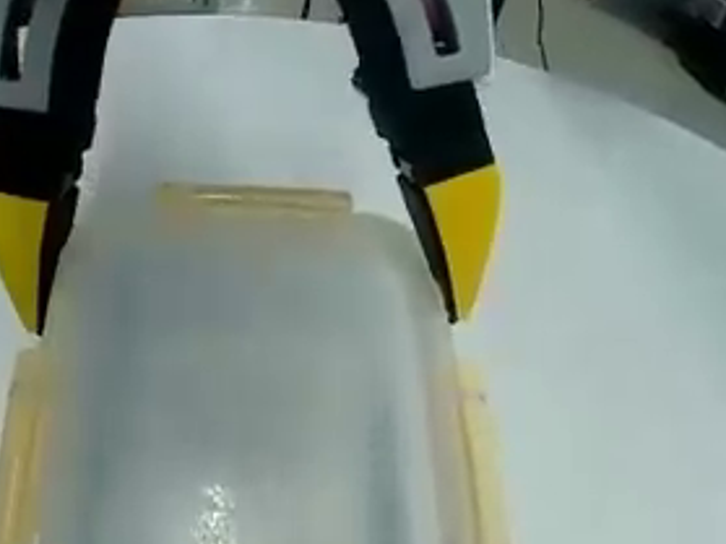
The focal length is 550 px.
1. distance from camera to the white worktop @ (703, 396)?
28 cm or so.
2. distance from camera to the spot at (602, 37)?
303 cm or so.
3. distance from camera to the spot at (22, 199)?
12 cm or so.
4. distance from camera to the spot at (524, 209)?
33 cm or so.
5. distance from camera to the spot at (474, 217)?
14 cm or so.
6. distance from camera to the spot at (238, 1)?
190 cm or so.
